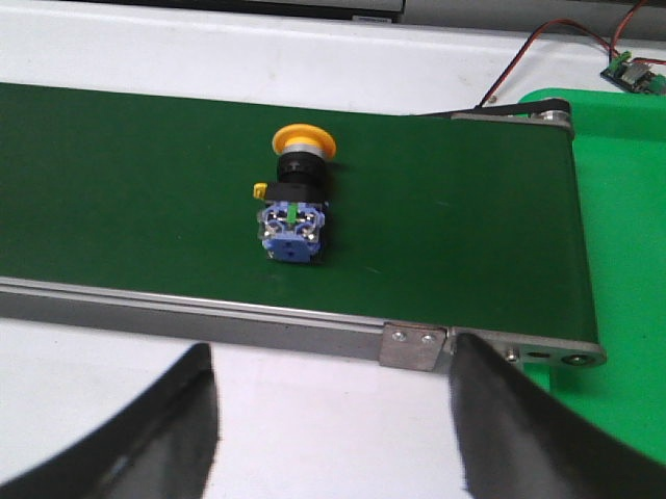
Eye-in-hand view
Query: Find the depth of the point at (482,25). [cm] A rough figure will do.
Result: 50 cm
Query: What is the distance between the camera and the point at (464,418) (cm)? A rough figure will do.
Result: 10 cm
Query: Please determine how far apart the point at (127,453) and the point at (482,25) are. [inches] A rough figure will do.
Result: 20 in
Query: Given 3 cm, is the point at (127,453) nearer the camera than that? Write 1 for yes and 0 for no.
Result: 0
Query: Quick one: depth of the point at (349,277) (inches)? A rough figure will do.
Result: 11 in
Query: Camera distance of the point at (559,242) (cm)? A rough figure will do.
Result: 30 cm
